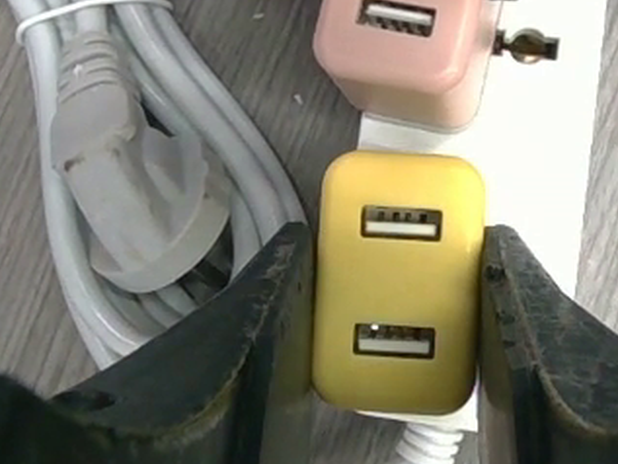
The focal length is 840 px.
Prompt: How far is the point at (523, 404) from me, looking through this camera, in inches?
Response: 3.0 inches

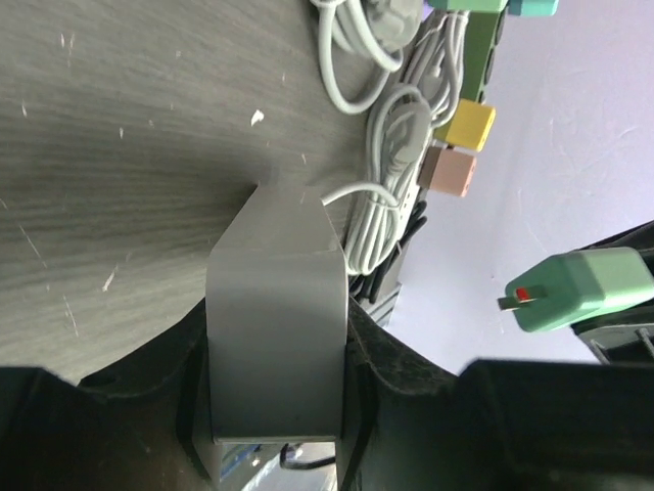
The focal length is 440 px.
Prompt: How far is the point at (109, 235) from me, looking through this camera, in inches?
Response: 6.1 inches

